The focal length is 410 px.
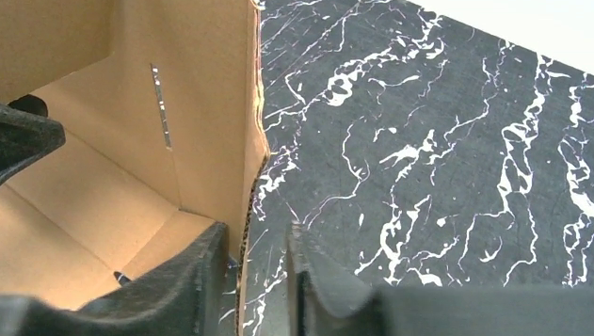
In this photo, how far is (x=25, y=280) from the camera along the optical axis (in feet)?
0.79

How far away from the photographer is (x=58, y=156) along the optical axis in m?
0.30

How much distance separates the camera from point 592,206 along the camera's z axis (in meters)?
0.33

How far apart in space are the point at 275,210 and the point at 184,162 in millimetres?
87

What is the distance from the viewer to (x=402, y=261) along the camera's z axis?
0.918ft

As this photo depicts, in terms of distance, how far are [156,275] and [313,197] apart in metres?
0.22

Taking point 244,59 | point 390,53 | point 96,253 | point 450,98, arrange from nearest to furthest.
point 244,59
point 96,253
point 450,98
point 390,53

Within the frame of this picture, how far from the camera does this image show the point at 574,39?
434mm

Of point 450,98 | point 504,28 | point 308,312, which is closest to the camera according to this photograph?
point 308,312

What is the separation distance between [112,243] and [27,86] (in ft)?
0.45

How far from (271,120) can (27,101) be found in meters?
0.20

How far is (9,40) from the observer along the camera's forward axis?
0.441 feet

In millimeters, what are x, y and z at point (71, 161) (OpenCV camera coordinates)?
(-169, -5, 296)

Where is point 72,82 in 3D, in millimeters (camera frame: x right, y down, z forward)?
(-136, -52, 240)

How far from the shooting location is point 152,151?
0.24m

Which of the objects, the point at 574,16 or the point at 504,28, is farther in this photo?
the point at 504,28

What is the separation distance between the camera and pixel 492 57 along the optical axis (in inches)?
16.78

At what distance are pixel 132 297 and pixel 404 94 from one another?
1.125 feet

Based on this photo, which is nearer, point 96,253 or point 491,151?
point 96,253

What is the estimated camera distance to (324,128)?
345 mm

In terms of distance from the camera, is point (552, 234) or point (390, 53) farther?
point (390, 53)

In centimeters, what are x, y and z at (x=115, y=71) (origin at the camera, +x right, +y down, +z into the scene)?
(-8.9, -4.7, 19.6)

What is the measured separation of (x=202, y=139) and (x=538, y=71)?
374mm
